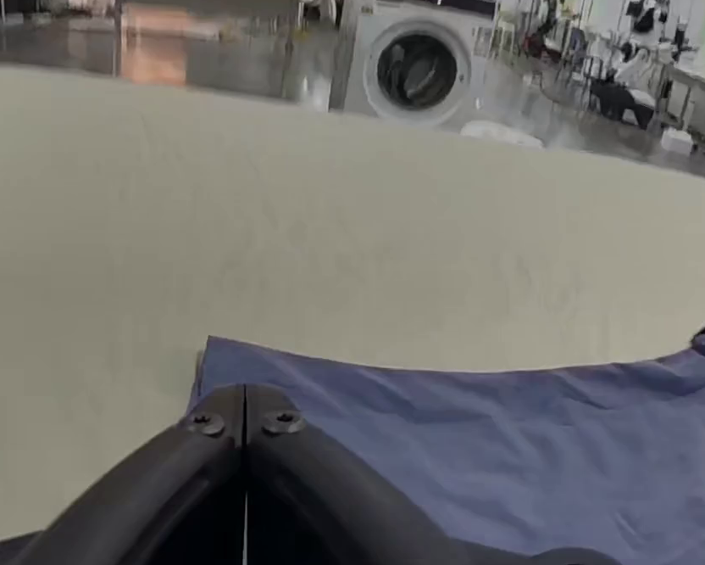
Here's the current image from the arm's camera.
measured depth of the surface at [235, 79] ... 3.005 m.
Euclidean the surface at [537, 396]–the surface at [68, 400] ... 0.314 m.
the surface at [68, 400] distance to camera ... 0.252 m.
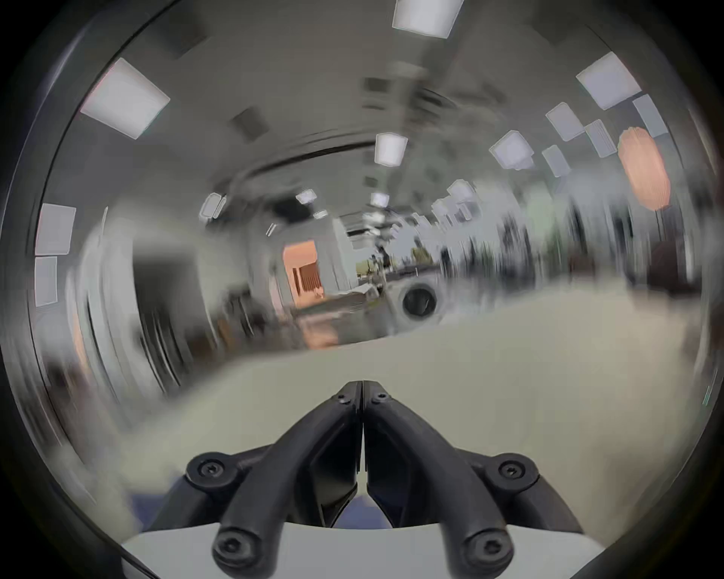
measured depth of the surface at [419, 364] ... 0.593 m.
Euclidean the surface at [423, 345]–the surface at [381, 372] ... 0.204 m.
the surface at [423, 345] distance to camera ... 0.727 m.
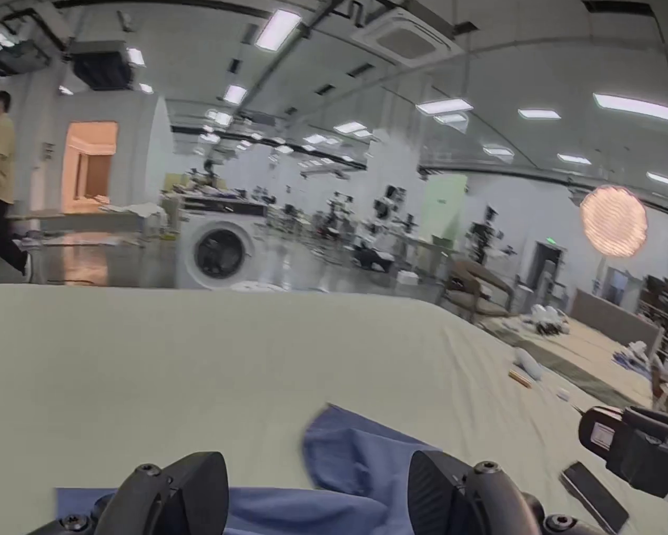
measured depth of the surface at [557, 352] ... 1.381 m.
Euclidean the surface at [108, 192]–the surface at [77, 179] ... 0.996 m.
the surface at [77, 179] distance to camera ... 4.859 m.
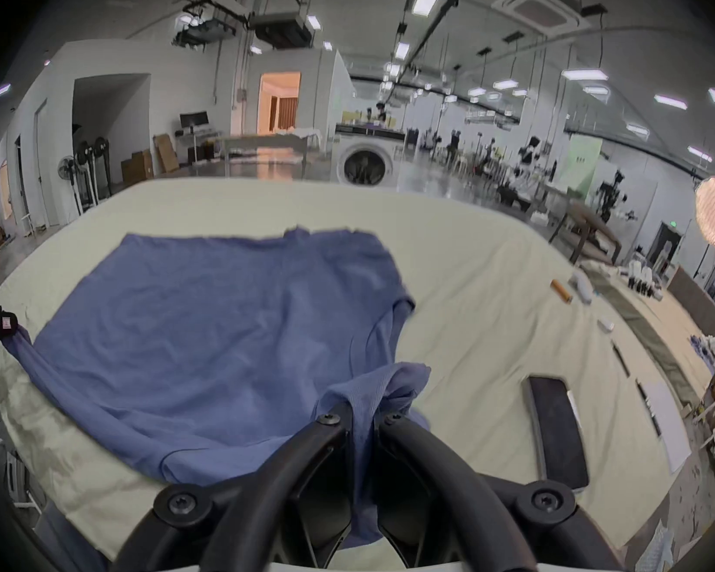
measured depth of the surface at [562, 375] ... 0.269 m.
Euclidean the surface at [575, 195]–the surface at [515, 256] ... 4.844 m.
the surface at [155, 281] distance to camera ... 0.343 m.
